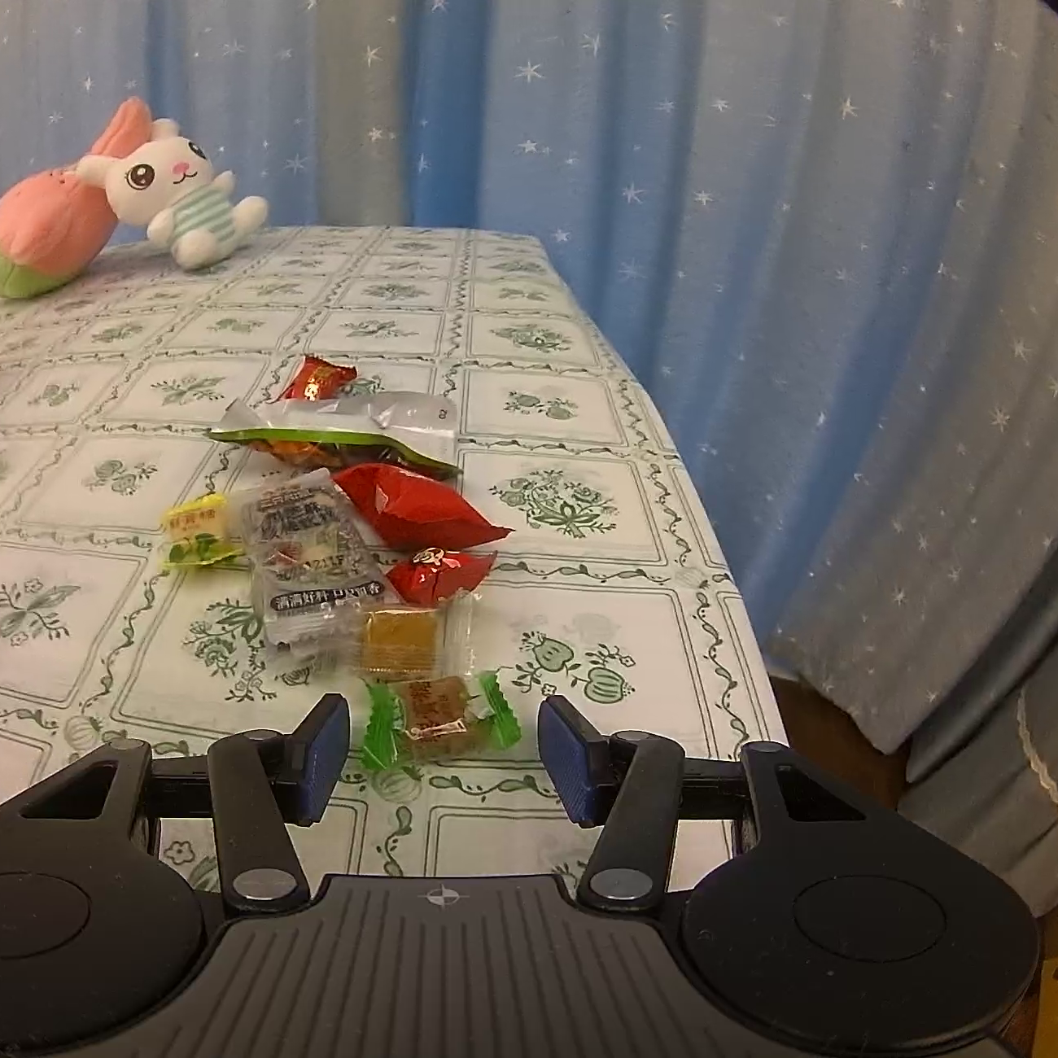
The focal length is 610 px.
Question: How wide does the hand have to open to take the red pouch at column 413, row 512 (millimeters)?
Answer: 27 millimeters.

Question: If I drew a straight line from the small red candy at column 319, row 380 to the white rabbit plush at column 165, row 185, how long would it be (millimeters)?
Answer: 371 millimeters.

